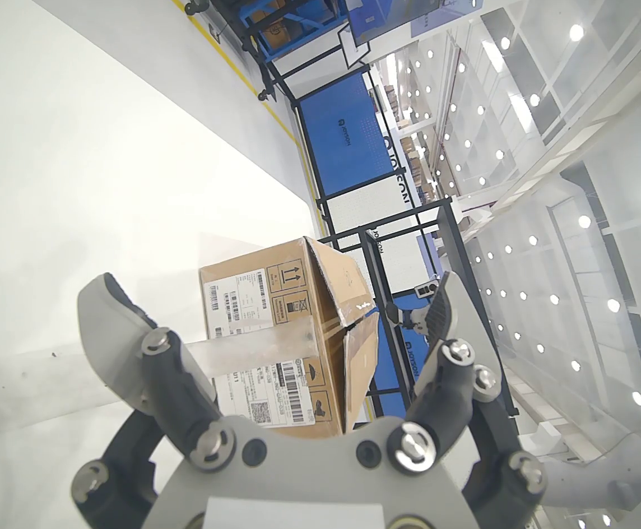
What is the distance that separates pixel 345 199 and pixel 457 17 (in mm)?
2488

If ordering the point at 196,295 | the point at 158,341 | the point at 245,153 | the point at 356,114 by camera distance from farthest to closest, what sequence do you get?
1. the point at 356,114
2. the point at 245,153
3. the point at 196,295
4. the point at 158,341

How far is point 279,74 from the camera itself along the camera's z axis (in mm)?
3180

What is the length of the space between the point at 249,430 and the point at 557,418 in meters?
6.735

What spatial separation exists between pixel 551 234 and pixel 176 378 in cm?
599.2

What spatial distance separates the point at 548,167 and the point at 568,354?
10.438 ft

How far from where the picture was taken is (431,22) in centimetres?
296.0

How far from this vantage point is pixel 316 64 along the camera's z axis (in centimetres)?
324.8

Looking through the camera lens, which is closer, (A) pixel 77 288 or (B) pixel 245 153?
(A) pixel 77 288

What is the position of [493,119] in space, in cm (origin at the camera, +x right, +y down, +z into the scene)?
(295.6, -247.5, 447.3)

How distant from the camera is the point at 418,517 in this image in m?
0.050

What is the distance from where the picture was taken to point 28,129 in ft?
0.672

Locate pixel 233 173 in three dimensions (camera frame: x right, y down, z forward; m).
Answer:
(-0.172, -0.180, 0.526)

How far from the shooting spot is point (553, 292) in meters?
4.636

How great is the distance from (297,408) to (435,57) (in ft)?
18.701

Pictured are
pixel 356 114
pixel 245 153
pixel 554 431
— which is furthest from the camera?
pixel 554 431

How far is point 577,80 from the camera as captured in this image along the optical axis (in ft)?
10.446

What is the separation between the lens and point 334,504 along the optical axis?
0.162ft

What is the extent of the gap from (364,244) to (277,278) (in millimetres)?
844

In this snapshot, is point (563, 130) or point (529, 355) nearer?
point (563, 130)

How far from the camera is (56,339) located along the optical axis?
19.5 cm

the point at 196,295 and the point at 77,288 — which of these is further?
the point at 196,295

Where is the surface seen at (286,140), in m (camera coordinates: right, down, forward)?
(-0.390, -1.426, 3.048)
